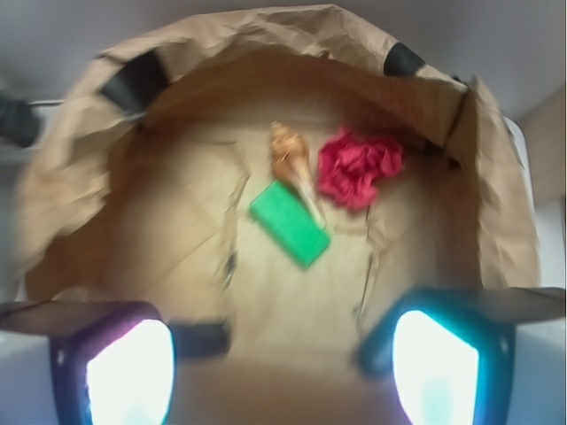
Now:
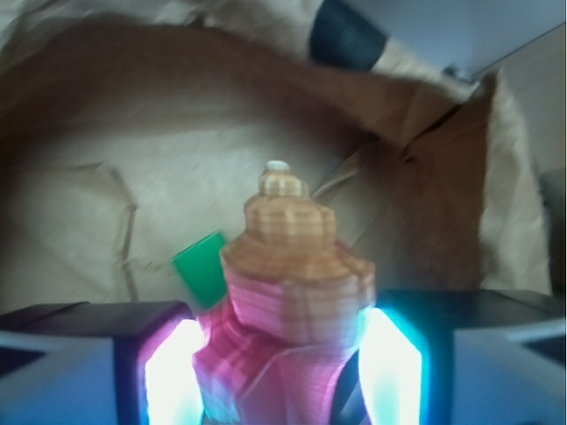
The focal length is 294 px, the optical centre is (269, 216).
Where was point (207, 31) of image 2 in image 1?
[329, 62]
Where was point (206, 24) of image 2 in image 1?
[329, 57]
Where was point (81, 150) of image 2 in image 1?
[223, 134]
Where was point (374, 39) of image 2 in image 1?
[418, 61]
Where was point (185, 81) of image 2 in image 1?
[300, 100]
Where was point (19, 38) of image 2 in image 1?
[229, 49]
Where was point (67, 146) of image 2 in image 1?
[215, 130]
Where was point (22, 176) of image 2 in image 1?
[182, 143]
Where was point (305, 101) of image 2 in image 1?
[378, 123]
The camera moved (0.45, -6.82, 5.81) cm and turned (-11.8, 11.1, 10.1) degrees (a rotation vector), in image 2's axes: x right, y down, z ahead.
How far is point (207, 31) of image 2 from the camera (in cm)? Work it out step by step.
Match in image 1: (329, 62)
Lens distortion: too large to triangulate
Depth by eye ≈ 10.3 cm
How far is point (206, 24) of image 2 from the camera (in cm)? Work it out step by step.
Match in image 1: (329, 57)
Lens distortion: too large to triangulate
Depth by eye ≈ 9.5 cm
